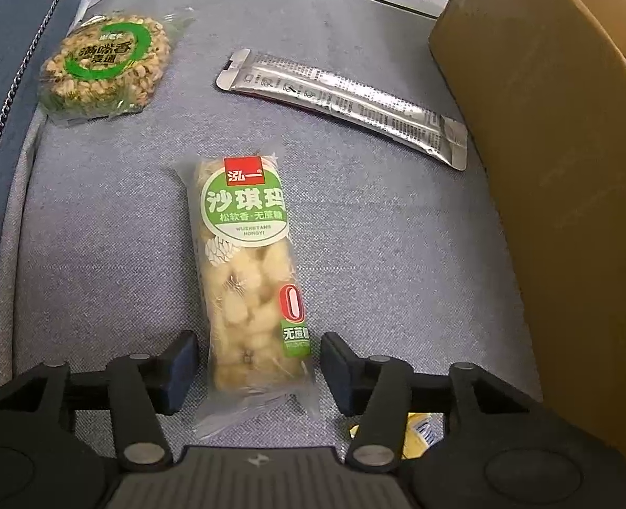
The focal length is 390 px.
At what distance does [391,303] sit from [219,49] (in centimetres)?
19.1

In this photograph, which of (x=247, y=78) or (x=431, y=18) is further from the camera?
(x=431, y=18)

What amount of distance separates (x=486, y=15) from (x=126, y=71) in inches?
9.00

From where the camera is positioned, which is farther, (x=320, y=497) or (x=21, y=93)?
(x=21, y=93)

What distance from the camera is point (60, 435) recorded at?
0.181 feet

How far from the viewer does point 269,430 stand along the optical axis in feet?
0.53

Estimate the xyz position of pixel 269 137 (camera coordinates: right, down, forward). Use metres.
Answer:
(-0.024, -0.066, 0.212)

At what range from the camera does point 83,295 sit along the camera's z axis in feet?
0.54

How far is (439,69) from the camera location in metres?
0.27

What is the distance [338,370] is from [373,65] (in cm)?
21.6

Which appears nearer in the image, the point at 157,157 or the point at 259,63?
the point at 157,157

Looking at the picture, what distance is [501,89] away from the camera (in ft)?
0.69

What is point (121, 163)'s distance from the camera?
0.19 meters

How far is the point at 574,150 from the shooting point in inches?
6.35

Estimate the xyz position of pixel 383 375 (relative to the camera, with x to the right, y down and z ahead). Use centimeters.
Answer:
(1.9, 3.1, 9.6)

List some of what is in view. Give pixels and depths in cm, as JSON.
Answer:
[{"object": "round cracker", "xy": [102, 69], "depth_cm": 18.3}, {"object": "sachima bar", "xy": [249, 273], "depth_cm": 14.6}, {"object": "silver stick pack", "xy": [340, 103], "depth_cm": 22.3}, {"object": "grey sofa seat", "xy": [105, 231], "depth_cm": 17.6}, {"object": "cardboard box", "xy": [587, 188], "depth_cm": 15.6}]

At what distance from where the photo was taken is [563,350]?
17.5 centimetres

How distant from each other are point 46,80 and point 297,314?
0.20m
